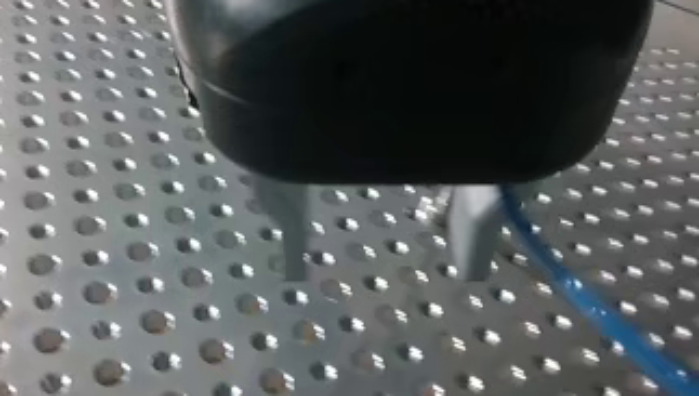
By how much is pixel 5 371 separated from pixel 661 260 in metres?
0.228

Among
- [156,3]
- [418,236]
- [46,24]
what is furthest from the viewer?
[156,3]

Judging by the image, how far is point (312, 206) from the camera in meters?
0.240

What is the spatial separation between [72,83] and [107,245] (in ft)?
0.292

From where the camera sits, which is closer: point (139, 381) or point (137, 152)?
point (139, 381)

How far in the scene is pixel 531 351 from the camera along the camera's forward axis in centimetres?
21.1

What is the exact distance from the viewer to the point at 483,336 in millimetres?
215

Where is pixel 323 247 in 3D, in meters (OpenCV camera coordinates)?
(-0.009, 0.017, 0.226)

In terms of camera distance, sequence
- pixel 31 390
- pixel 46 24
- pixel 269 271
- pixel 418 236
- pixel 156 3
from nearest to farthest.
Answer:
pixel 31 390 → pixel 269 271 → pixel 418 236 → pixel 46 24 → pixel 156 3

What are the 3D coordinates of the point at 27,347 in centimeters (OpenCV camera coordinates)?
(-8.8, 4.1, 17.7)

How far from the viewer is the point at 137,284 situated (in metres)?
0.200

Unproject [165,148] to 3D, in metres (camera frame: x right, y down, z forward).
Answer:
(-0.069, -0.019, 0.247)

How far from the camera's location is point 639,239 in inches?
10.34

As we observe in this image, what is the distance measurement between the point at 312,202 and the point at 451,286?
0.059 metres

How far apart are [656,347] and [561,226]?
0.192 ft

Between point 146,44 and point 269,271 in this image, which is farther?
point 146,44

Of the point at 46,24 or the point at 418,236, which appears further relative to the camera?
the point at 46,24

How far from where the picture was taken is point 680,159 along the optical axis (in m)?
0.311

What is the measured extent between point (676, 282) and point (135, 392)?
0.641ft

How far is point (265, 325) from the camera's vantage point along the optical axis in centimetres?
19.8

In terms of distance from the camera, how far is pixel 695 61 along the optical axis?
384mm

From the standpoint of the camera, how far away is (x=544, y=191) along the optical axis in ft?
0.894

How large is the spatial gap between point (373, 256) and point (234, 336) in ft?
0.192
